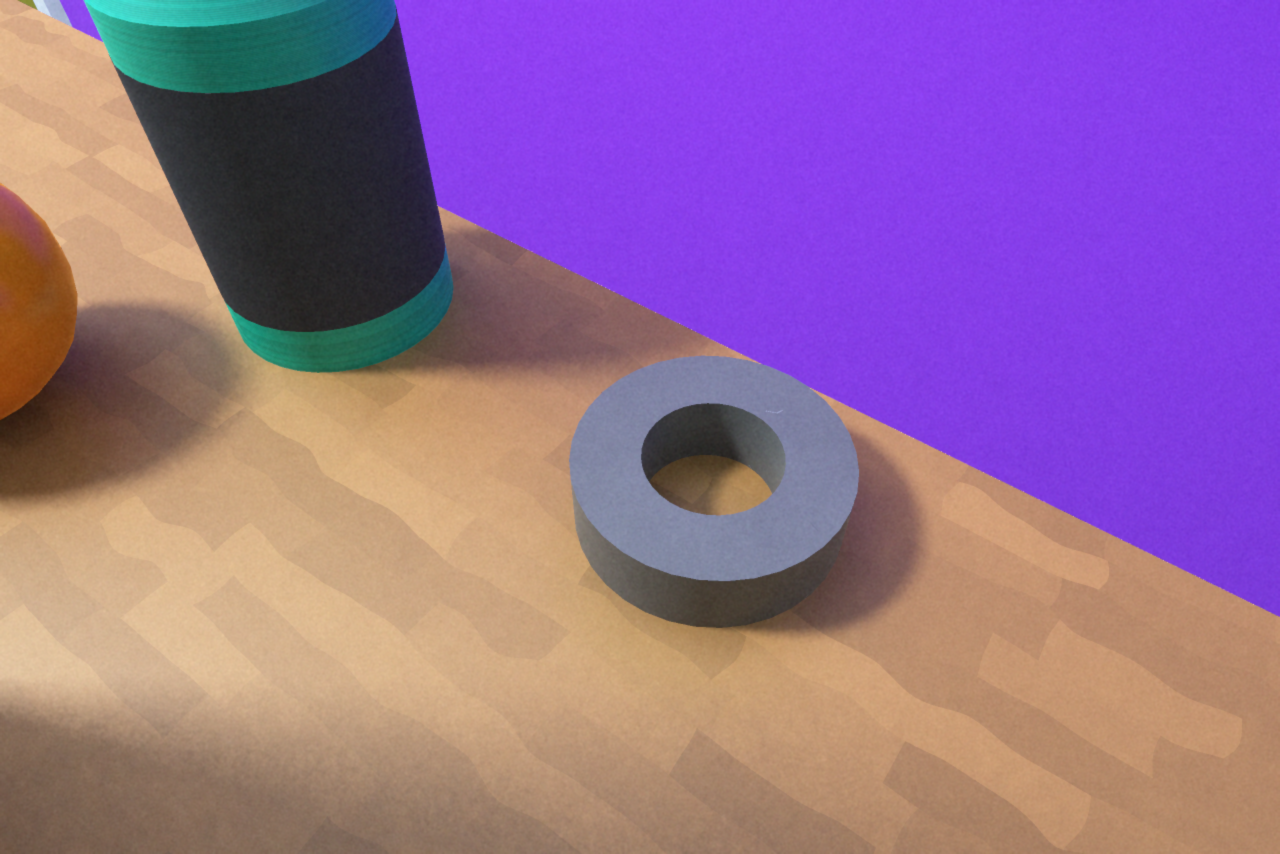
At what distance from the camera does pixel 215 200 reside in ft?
0.656

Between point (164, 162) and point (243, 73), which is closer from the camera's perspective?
point (243, 73)

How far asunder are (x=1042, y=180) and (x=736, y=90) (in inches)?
7.08

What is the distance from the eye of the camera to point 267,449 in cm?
22.2

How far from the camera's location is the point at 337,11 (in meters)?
0.180

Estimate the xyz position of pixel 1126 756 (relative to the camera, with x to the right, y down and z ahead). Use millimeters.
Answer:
(94, 64, 170)

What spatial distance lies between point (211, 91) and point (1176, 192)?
40.5cm

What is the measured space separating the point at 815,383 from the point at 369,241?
45.7 centimetres

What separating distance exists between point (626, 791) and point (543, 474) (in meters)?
0.079

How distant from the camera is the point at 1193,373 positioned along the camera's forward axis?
454mm

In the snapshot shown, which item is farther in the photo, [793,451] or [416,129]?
[416,129]

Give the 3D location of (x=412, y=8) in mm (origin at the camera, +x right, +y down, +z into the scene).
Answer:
(-166, -306, 645)

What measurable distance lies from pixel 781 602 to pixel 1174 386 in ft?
1.246

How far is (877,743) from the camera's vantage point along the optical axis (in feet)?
0.565

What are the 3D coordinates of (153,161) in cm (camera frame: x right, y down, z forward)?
(-17.0, -9.3, 30.8)

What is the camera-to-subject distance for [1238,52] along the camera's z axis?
1.176ft

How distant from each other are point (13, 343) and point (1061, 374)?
1.599 feet

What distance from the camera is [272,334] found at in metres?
0.231

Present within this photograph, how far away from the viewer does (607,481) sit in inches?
7.51

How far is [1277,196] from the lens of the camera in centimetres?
38.2
